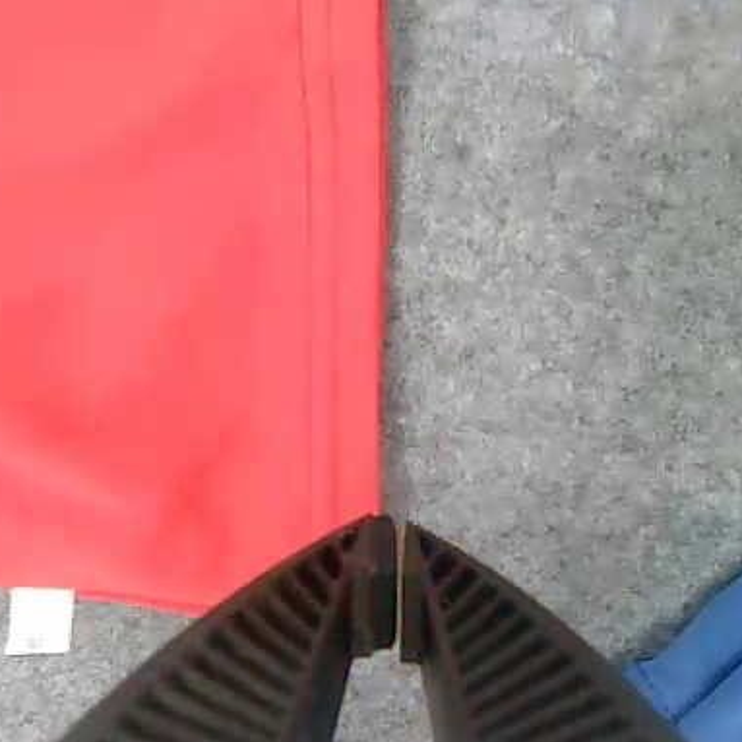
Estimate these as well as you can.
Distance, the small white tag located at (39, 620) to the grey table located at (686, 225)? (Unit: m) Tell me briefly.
Roughly 0.200 m in a straight line.

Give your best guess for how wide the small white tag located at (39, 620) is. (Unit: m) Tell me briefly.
About 0.016 m across.

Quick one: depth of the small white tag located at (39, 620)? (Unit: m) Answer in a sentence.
I'd say 0.231 m.

